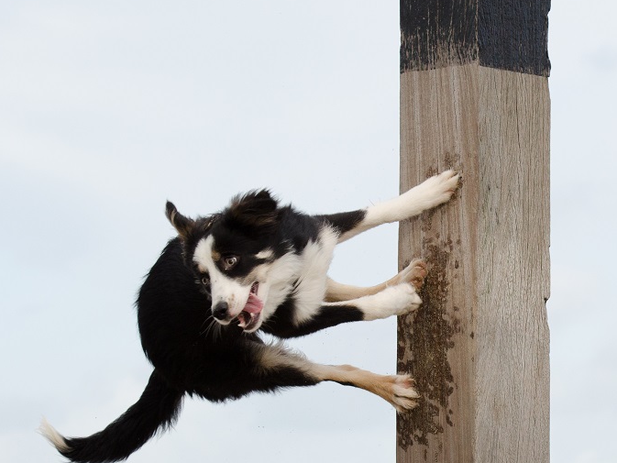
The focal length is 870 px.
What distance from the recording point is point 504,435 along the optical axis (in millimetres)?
3951

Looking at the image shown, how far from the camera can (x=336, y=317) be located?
4.36 metres

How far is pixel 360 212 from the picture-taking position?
466 cm

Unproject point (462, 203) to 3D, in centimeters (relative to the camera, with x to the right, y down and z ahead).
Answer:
(72, -13, 404)

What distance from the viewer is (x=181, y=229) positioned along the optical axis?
4.45 m

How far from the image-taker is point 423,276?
13.7 feet

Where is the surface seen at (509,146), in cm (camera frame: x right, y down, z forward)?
(94, -40, 405)

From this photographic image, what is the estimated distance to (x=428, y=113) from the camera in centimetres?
416

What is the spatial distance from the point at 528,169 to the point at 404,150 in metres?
0.63

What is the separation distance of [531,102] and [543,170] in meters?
0.34

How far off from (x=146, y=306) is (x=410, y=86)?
1750 mm

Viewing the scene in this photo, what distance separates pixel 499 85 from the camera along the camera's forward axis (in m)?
4.02

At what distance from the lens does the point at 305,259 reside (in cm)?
447

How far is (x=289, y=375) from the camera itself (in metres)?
4.45

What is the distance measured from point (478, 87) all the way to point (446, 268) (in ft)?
2.80

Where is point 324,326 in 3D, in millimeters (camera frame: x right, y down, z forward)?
(79, 485, 4408)

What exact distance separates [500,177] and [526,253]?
39cm

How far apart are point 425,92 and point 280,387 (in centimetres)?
168
